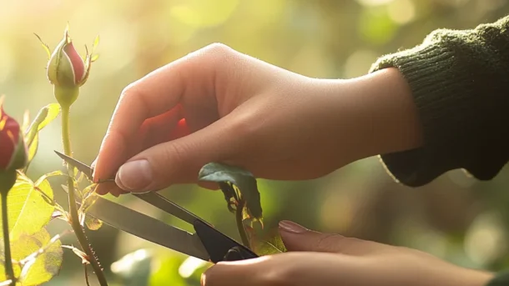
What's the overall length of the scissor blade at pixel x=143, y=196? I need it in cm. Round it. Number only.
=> 9
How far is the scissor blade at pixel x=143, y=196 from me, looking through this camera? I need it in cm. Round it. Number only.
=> 54
